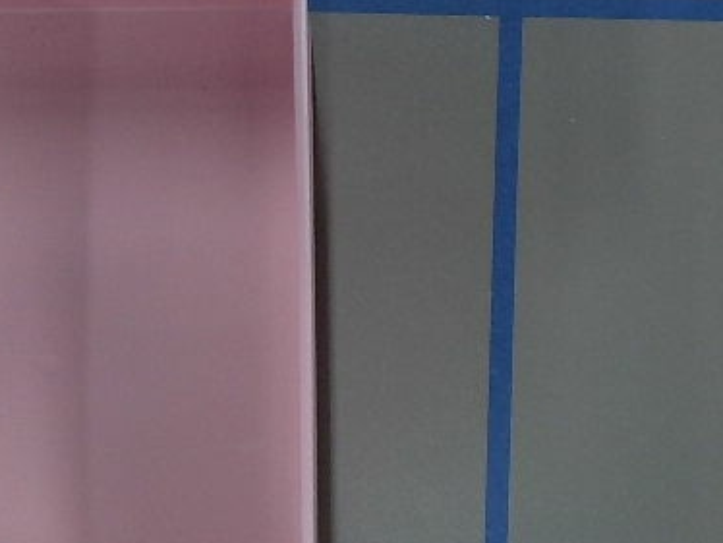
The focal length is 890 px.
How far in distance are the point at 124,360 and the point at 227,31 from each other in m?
0.15

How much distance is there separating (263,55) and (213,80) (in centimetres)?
2.4

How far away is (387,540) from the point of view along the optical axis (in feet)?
1.27

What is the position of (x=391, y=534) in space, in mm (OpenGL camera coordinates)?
(13, -115, -387)

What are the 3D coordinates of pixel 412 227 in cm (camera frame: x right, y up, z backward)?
(2.2, 1.9, -38.8)

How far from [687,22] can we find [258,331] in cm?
22.8

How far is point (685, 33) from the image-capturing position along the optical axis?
0.38 meters

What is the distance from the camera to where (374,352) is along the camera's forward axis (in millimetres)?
388

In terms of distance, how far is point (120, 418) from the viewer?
0.39 m

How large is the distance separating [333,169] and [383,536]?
0.530ft

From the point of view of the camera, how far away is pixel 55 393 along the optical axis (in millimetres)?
394

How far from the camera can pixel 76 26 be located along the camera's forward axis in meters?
0.39

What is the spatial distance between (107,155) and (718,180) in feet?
0.86

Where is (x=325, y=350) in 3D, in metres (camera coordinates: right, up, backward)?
(-0.015, -0.035, -0.389)

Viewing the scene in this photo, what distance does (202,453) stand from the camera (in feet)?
1.28

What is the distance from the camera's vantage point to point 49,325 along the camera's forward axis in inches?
15.51

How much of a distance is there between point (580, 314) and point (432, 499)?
0.10 metres

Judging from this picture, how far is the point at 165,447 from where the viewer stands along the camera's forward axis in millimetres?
391
